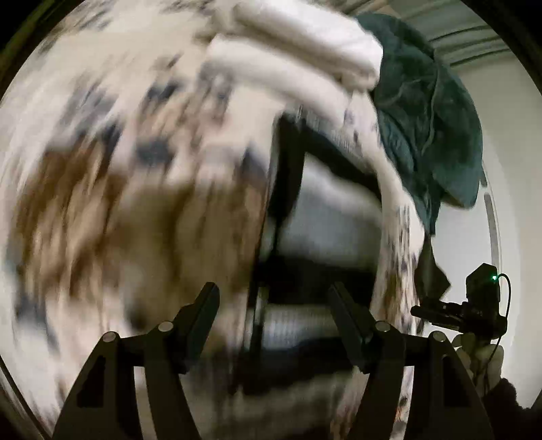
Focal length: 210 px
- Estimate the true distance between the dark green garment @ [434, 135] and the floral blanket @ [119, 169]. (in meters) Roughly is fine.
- Roughly 0.86 meters.
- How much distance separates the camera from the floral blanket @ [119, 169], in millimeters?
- Depth: 130 millimeters.
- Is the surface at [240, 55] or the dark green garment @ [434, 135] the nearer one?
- The nearer one is the surface at [240, 55].
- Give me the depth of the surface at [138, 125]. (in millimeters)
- Looks like 141 millimeters.
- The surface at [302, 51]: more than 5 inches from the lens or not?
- Yes.
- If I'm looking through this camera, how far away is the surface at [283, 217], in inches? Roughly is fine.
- 8 inches.
